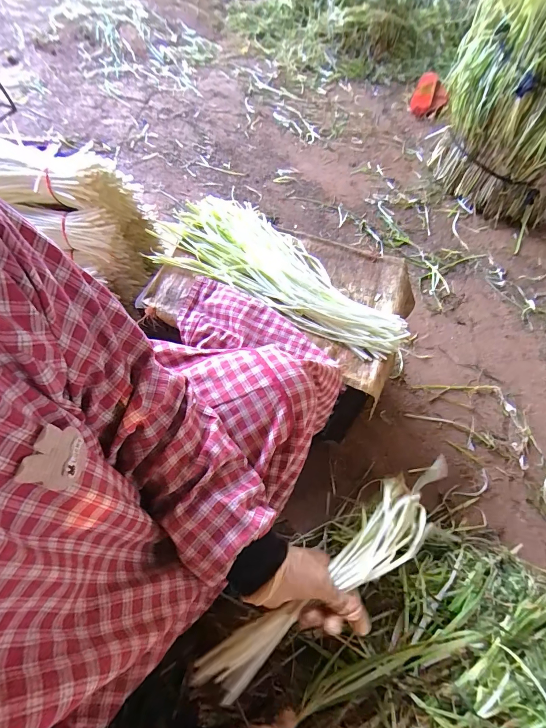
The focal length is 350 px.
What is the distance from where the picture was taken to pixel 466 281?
1.156m

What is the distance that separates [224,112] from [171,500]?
1.702 metres

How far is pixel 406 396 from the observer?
36.02 inches

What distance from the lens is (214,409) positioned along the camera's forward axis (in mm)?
417

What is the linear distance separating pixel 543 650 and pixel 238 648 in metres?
0.482

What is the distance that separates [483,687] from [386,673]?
0.412 feet

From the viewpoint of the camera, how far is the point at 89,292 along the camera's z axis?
282mm

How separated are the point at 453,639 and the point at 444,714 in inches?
3.33

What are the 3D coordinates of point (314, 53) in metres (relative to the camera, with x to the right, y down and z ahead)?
(0.202, -1.494, 1.676)

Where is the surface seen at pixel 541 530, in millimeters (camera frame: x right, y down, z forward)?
(600, 371, 774)

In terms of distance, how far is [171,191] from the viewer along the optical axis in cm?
124.0

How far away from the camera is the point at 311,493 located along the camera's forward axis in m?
0.786

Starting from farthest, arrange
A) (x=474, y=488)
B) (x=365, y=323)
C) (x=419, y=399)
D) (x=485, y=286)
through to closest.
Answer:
(x=485, y=286) > (x=419, y=399) > (x=474, y=488) > (x=365, y=323)

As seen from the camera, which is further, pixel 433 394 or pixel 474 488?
pixel 433 394

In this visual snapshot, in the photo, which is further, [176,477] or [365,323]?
[365,323]

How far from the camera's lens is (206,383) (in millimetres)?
430

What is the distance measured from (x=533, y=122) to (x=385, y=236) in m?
0.559

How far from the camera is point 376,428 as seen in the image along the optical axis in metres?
0.859

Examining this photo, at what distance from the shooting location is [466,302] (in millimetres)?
1104

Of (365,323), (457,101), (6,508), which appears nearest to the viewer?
(6,508)

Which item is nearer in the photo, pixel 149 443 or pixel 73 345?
pixel 73 345

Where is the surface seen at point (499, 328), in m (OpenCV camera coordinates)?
(0.698, -0.110, 1.069)

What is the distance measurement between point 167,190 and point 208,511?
121.7 cm
